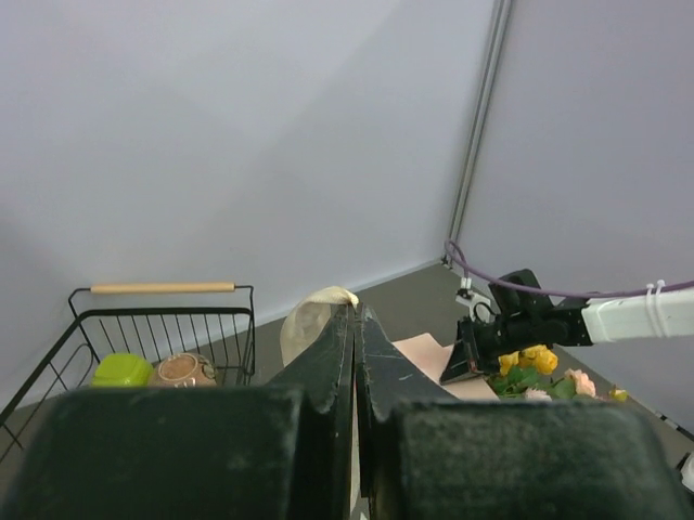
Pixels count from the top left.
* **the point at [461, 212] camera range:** 121.1 centimeters.
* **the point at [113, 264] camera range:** 75.6 centimeters.
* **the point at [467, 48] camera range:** 96.9 centimeters.
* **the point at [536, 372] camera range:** 80.5 centimeters.
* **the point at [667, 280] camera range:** 81.1 centimeters.
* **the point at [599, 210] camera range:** 88.7 centimeters.
